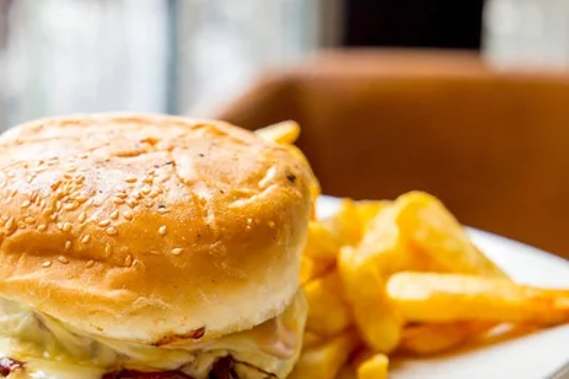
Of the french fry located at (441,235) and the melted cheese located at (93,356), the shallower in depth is the melted cheese.
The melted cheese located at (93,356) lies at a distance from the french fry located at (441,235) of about 14.1 cm.
